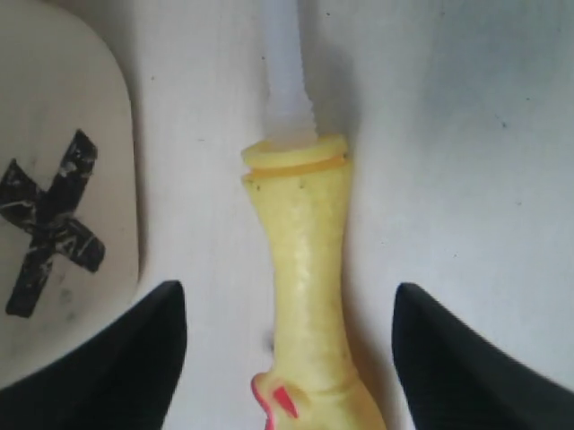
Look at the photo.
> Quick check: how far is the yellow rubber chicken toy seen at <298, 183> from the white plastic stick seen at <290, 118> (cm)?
roughly 2.4 cm
